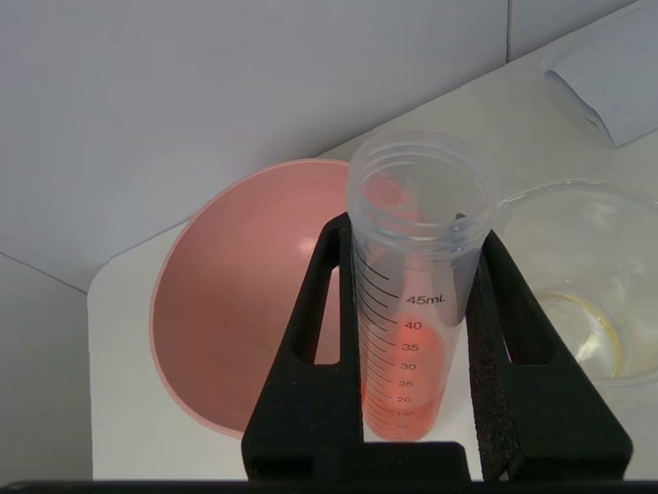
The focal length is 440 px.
1. How far is the surface at (263,318) from me, looking through this camera?
Roughly 11.4 inches.
2. In terms of distance to the camera, which is greater: the surface at (258,276) or the graduated tube seen at (406,343)?
The more distant is the surface at (258,276).
3. Give me the range from the camera to the surface at (382,335).
Approximately 4.5 inches.
